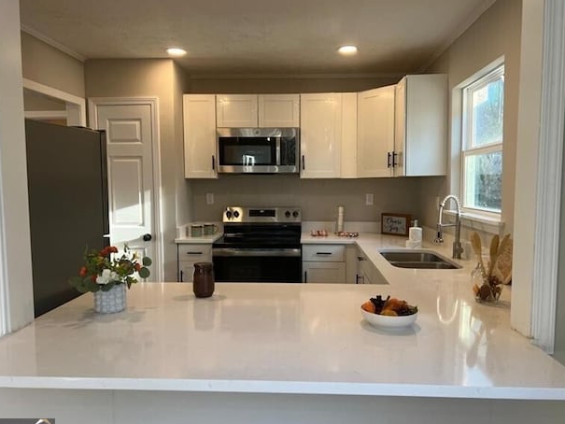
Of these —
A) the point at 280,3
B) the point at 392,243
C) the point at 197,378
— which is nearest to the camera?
the point at 197,378

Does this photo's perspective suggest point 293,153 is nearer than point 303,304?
No

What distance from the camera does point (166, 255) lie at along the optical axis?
3.59 meters

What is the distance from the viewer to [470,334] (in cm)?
123

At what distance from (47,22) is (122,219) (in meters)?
1.59

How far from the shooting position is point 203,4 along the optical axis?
2.43 metres

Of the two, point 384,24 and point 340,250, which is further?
point 340,250

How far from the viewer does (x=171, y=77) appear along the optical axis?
138 inches

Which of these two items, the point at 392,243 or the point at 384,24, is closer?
the point at 384,24

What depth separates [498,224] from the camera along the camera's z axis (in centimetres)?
219

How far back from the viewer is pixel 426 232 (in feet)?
11.8

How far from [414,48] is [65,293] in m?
2.94

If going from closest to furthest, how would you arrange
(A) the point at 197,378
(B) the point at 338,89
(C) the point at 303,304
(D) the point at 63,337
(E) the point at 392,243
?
(A) the point at 197,378
(D) the point at 63,337
(C) the point at 303,304
(E) the point at 392,243
(B) the point at 338,89

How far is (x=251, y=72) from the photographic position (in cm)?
390

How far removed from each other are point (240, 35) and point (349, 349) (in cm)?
250

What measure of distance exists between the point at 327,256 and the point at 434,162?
119 centimetres

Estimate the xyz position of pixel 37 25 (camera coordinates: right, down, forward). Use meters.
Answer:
(-1.64, -1.25, 2.76)

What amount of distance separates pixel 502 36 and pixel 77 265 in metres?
2.39

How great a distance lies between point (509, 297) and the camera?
5.48 ft

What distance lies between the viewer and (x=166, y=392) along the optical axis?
130cm

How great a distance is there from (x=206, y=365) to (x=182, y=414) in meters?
0.38

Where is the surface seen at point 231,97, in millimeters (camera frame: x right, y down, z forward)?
(-471, -1051, 3752)

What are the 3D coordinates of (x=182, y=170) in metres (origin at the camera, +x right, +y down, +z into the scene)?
(-0.93, -0.39, 3.81)
